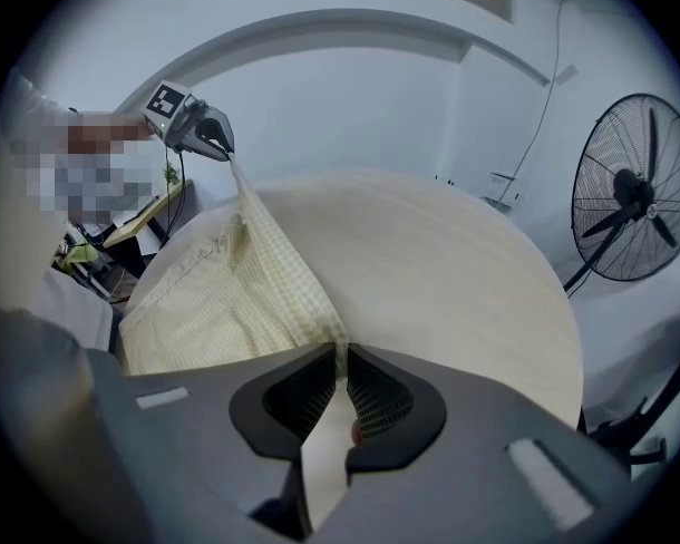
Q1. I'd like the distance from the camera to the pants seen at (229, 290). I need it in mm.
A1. It's about 238 mm away.

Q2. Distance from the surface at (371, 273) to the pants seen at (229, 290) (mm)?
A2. I get 223 mm.

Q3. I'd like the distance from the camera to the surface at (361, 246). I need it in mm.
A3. Depth: 290 mm.

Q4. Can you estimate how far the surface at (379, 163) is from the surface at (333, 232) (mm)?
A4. Close to 915 mm.

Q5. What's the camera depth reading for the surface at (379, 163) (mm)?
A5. 941 mm.

